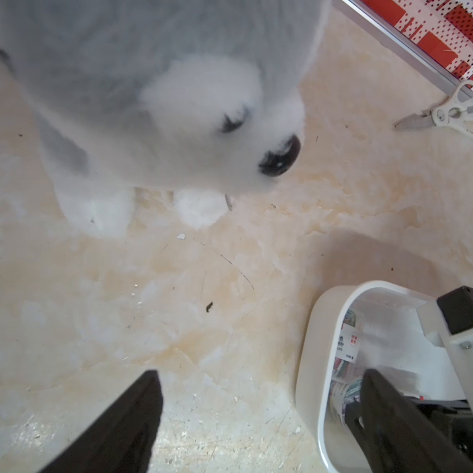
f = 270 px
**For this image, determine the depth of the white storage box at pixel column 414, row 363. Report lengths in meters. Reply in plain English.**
0.329 meters, roughly.

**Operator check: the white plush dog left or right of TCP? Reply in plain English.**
My answer: left.

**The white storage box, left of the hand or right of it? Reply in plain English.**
Should be right.

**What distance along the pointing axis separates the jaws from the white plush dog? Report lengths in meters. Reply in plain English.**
Something like 0.010 meters.

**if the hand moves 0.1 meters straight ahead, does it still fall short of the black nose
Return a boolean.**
False

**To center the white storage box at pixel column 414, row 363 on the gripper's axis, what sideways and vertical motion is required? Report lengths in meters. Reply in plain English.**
It's 0.192 meters right and 0.195 meters down in the gripper's frame.

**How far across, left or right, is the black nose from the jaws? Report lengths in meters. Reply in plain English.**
Something like 0.007 meters right.

